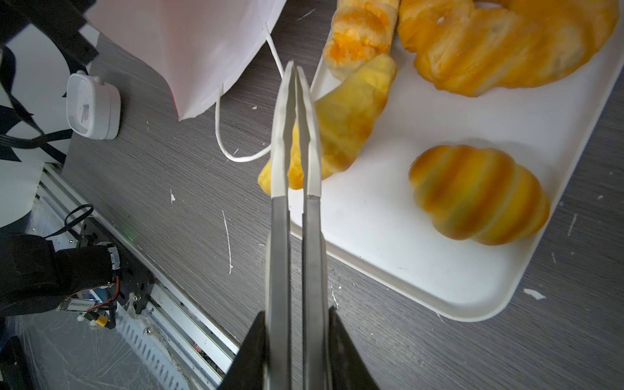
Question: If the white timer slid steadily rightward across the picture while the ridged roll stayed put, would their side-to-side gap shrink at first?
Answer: yes

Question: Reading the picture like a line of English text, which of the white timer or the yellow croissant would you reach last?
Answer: the yellow croissant

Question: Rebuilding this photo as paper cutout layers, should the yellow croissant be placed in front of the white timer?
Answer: yes

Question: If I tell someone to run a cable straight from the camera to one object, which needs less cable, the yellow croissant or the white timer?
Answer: the yellow croissant

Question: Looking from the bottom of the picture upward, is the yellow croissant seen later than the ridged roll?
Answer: yes

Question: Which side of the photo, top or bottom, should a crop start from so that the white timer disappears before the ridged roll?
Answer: top

